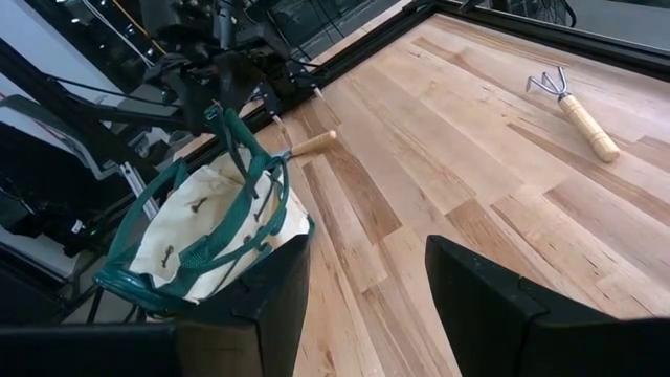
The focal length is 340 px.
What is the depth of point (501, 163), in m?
0.391
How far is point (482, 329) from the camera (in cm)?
7.3
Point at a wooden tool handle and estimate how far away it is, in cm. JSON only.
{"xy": [603, 146], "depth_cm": 33.1}
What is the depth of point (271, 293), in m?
0.067
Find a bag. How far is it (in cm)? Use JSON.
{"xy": [231, 215], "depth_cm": 32.1}
